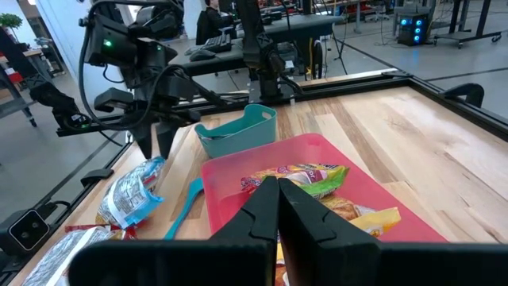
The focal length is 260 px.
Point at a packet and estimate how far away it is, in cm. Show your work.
Location: (129, 202)
Opposite edges: (95, 221), (157, 182)
Apparent span = √((157 - 95)² + (221 - 182)²) = 73 px
Physical span ≈ 10.8 cm
Distance from the camera = focal length · physical span / apparent span = 260 · 10.8 / 73 = 38.5 cm
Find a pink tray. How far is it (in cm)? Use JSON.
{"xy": [307, 148], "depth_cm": 40.6}
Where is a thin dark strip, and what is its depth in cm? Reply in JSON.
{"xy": [486, 71], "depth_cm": 290.4}
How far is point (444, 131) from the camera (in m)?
0.47
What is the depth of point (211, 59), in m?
1.13
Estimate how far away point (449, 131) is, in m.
0.47
